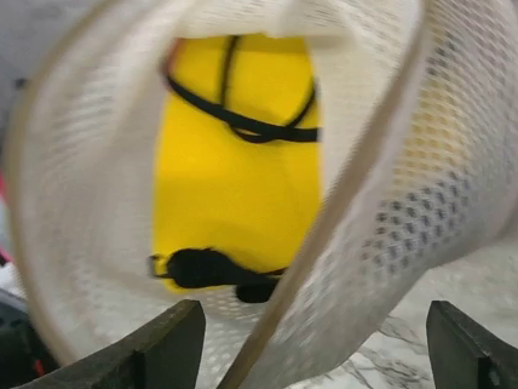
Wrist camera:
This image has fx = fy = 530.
[request] Fingertips to the laundry bag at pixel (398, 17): how far, in inches?
[reply] ~3.6 inches
